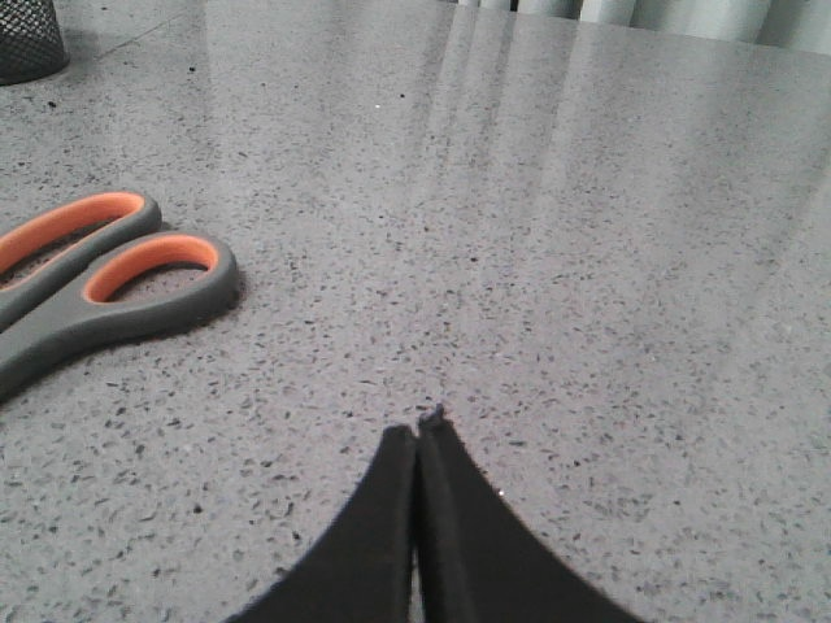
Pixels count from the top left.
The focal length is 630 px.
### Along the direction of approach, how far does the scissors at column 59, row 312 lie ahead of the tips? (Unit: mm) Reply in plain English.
Moving straight along its axis, the tool tip reaches the level of the scissors at column 59, row 312 after 73 mm.

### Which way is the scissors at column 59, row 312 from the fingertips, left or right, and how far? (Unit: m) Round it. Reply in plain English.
Relative to the jaws, the side-to-side position of the scissors at column 59, row 312 is 0.10 m to the left.

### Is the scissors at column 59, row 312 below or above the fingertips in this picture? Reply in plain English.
The scissors at column 59, row 312 appears above the fingertips in the picture.

